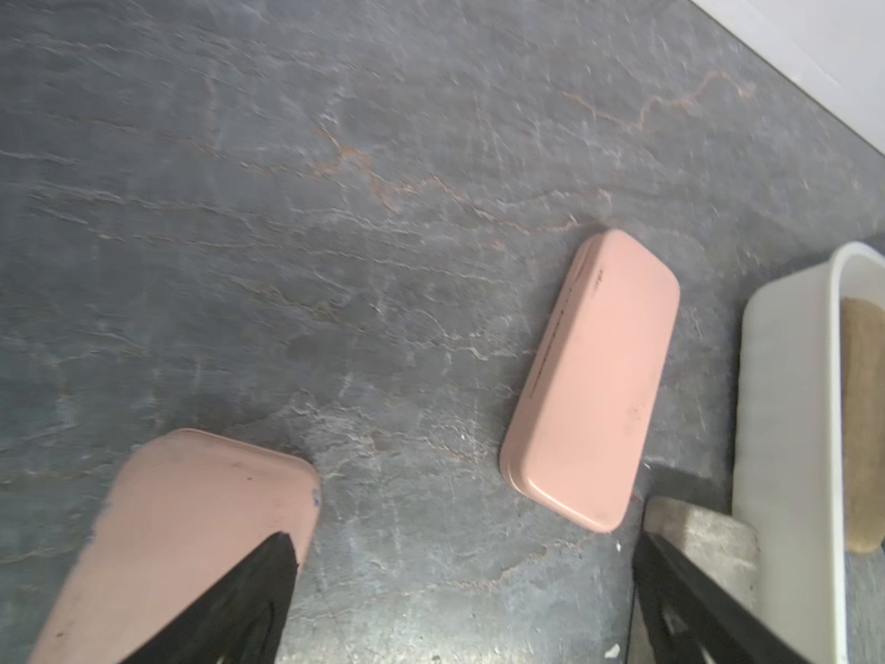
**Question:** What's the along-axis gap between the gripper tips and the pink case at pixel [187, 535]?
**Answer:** about 2.4cm

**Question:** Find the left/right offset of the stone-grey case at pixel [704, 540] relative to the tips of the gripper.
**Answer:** right: 13.9cm

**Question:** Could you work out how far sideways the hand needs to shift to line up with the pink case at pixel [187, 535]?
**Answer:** left: 9.8cm

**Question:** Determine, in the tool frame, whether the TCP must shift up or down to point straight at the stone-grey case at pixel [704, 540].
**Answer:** down

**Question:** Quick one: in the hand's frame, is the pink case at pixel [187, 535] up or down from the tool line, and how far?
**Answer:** down: 2.9cm

